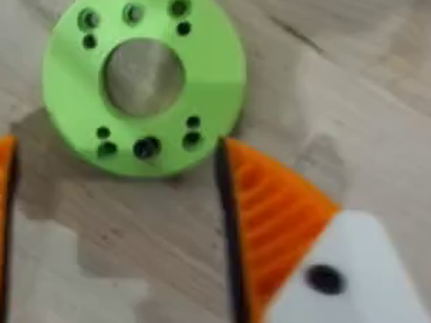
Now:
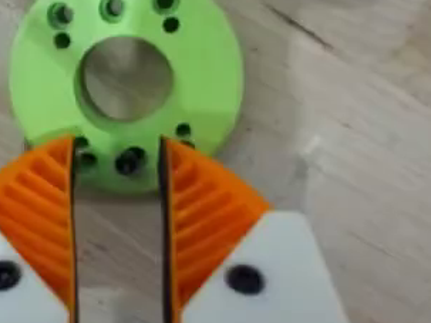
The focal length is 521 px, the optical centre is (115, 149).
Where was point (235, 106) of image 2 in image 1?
[239, 103]
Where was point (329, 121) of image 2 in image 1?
[324, 119]
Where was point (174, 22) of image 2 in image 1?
[186, 26]
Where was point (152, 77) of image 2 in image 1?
[166, 76]
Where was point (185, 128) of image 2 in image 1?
[195, 122]
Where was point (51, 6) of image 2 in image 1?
[81, 11]
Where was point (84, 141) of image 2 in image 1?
[106, 131]
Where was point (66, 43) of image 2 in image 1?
[92, 44]
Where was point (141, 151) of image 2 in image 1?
[157, 141]
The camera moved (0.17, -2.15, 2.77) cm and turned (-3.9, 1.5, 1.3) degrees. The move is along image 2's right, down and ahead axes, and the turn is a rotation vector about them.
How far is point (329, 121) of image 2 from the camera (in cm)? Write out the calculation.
In image 1: (324, 119)
Lens distortion: small
Corrected for the turn = (324, 119) rotated by (3.9, -1.5, -1.3) degrees = (308, 79)
Disparity in y = 79 - 121 = -42 px
Pixels from centre = 79 - 149 = -70 px
Depth = (focal length × move down - pixels from centre × move ahead) / disparity = (521 × (-2.15) - (-70) × 2.77) / (-42) = (-1120.15 - (-193.9)) / (-42) = -926.25 / (-42) = 22.1 cm
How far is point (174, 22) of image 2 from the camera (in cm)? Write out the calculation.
In image 1: (186, 26)
Lens distortion: small
Corrected for the turn = (186, 26) rotated by (3.9, -1.5, -1.3) degrees = (170, -13)
Disparity in y = -13 - 22 = -35 px
Pixels from centre = -13 - 149 = -162 px
Depth = (focal length × move down - pixels from centre × move ahead) / disparity = (521 × (-2.15) - (-162) × 2.77) / (-35) = (-1120.15 - (-448.74)) / (-35) = -671.41 / (-35) = 19.2 cm
